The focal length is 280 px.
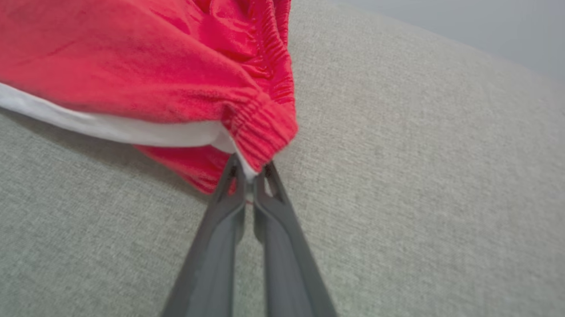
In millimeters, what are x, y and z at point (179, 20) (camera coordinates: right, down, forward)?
(-60, -81, 154)

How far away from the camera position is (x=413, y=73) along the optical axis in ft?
0.801

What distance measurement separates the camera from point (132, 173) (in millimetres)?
127

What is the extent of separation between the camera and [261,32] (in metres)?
0.179

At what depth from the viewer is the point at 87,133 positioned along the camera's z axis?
0.123 metres

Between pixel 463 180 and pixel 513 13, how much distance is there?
0.581m

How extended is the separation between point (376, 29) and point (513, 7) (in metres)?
0.448

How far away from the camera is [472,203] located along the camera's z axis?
0.167 m

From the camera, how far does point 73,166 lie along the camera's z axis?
0.402ft

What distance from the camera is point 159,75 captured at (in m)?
0.116

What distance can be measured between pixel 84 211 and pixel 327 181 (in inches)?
4.60

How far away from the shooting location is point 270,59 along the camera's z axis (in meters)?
0.169

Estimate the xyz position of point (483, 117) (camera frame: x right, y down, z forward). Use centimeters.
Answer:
(15.5, -3.2, 22.8)

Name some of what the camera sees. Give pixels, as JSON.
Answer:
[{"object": "elastic waistband", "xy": [262, 127]}]

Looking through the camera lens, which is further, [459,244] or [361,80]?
[361,80]

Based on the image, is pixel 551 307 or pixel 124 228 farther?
pixel 551 307

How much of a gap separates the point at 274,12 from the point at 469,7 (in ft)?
1.877
